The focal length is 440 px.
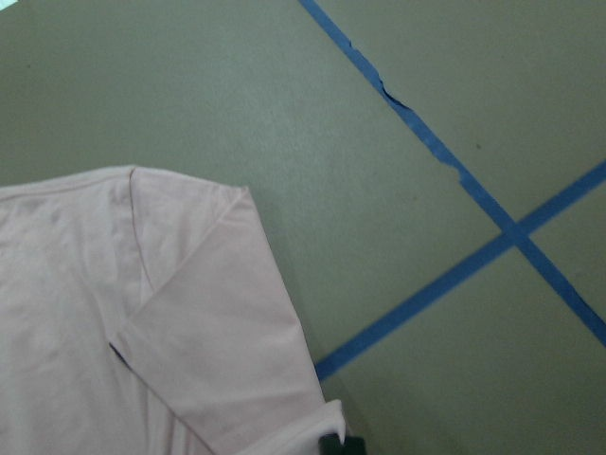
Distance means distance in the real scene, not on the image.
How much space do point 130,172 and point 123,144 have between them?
0.025 meters

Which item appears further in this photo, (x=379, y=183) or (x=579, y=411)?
(x=379, y=183)

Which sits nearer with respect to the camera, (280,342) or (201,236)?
(280,342)

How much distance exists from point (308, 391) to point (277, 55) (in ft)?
0.790

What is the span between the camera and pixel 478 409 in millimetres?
232

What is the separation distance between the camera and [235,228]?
28.0 cm

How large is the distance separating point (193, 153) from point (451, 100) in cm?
18.3

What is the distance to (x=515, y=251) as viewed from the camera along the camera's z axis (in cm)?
25.9

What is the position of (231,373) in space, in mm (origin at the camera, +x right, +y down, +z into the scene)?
(-41, 83, 248)

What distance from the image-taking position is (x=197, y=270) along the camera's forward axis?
27.3 centimetres

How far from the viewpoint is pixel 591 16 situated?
31.3 centimetres

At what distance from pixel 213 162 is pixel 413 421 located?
205mm

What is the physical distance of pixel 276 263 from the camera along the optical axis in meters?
0.273

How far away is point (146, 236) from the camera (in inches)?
11.33

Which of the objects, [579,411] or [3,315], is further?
[3,315]

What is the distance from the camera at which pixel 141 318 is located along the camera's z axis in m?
0.267

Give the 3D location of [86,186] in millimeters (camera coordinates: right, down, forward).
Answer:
(-153, -28, 309)

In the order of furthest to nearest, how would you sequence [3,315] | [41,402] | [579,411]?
[3,315] > [41,402] > [579,411]

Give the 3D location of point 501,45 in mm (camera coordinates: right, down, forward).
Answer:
(141, -129, 312)

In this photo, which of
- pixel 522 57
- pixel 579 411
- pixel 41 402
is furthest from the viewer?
pixel 522 57

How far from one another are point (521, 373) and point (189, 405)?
0.182 metres

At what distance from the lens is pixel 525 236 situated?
0.262m

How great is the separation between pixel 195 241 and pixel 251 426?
0.115 metres
